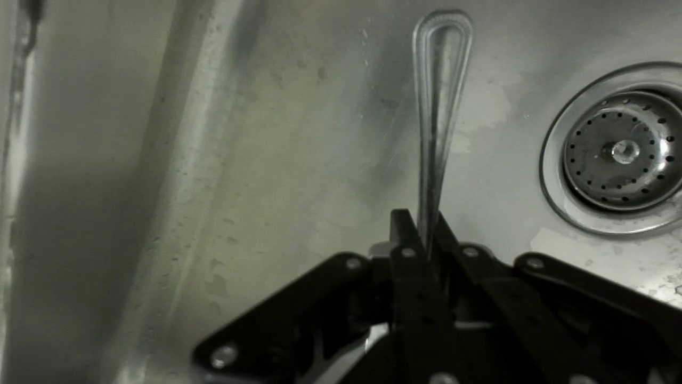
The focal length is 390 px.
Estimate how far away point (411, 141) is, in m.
0.257
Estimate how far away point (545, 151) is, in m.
0.257
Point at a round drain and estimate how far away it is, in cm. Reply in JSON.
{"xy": [623, 151], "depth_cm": 25.4}
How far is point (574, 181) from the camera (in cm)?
26.4
